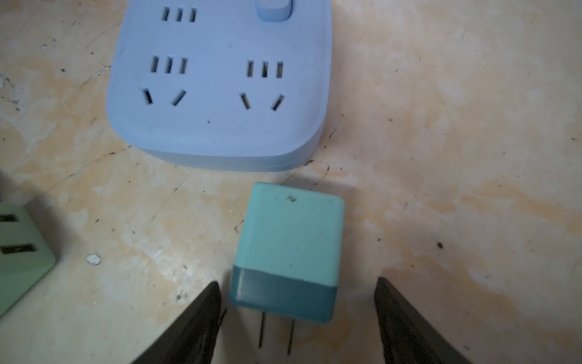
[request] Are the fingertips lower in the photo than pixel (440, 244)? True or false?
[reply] true
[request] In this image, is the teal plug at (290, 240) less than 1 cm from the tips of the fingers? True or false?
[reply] false
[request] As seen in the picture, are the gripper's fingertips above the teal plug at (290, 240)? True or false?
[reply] false
